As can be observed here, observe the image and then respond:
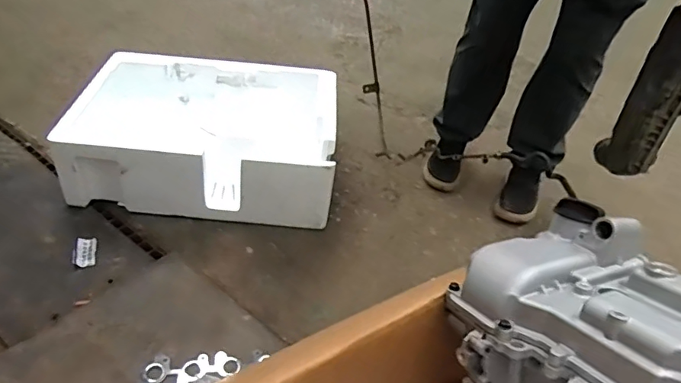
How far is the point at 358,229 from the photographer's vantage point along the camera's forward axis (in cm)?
140.5

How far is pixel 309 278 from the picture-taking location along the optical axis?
1.255 meters

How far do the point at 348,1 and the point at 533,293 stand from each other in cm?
251.2

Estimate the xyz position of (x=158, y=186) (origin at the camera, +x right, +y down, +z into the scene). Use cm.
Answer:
(-47.5, -1.3, 127.8)

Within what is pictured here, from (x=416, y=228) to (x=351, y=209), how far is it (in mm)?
188

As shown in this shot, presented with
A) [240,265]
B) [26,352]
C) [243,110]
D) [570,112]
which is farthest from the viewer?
[243,110]

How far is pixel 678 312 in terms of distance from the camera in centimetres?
51.3

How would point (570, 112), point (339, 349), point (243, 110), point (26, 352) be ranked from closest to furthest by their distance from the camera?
1. point (339, 349)
2. point (26, 352)
3. point (570, 112)
4. point (243, 110)

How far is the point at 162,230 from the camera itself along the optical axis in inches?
50.43

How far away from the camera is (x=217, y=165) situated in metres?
1.458

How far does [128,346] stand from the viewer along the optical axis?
101.1 cm

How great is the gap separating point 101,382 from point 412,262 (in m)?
0.789

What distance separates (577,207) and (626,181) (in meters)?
1.066

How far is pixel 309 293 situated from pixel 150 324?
37.9 cm

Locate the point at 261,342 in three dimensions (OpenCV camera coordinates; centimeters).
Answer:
(-17.2, 32.6, 106.1)

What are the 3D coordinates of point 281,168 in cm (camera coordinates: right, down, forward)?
(-14.9, -5.7, 125.9)

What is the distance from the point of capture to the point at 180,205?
1317mm

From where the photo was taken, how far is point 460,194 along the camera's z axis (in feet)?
5.252

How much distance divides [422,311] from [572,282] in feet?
0.524

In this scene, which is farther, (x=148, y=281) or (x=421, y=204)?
(x=421, y=204)

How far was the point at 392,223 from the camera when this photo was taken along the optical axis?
4.703 ft

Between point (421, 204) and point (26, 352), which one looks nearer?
point (26, 352)

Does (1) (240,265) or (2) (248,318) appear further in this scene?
(1) (240,265)
